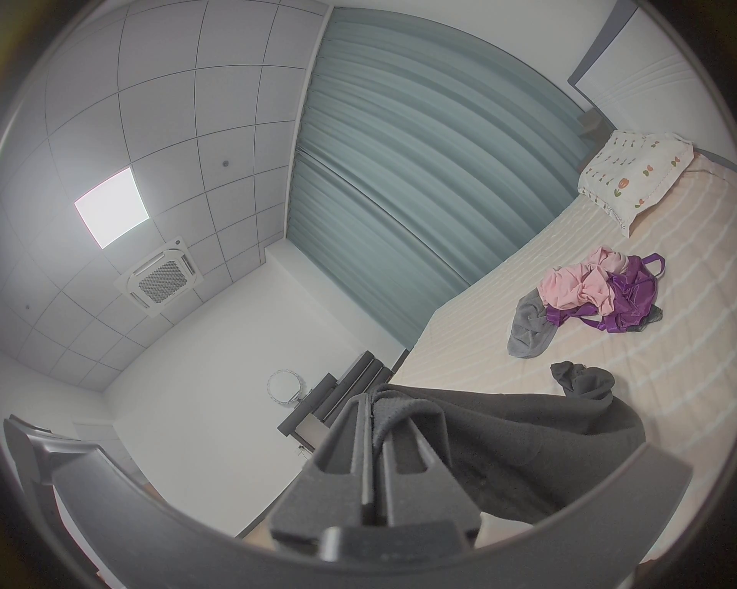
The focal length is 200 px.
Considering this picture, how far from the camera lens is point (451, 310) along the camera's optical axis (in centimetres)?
148.3

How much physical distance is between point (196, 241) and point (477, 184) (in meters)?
2.950

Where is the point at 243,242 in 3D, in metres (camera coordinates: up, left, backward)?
(0.774, 1.835, -2.604)

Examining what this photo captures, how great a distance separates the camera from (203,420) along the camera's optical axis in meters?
1.987

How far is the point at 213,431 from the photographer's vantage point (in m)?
1.971

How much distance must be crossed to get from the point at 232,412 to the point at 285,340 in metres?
1.319

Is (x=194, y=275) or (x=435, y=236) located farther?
(x=194, y=275)

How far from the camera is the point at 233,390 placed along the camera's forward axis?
2326 millimetres

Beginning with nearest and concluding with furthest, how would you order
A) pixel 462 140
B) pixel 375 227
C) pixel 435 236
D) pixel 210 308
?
pixel 462 140 < pixel 435 236 < pixel 375 227 < pixel 210 308

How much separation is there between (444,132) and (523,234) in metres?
0.991

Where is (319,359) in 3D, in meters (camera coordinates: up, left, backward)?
(-0.982, 0.739, -2.918)

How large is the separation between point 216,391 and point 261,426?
81.2 cm

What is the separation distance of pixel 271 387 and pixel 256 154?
298.6 cm

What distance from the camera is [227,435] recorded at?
6.640 feet

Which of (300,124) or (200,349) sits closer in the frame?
(300,124)

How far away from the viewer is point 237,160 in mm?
1611

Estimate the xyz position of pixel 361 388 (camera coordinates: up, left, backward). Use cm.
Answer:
(-129.9, 9.5, -260.3)

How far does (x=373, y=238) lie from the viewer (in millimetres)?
2222

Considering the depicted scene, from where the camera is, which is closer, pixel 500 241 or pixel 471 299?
pixel 471 299

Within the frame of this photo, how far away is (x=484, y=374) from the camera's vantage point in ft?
2.016

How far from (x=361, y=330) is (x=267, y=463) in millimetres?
2396

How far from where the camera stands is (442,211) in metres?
1.588

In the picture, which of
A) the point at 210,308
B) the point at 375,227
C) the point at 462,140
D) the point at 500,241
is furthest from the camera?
the point at 210,308
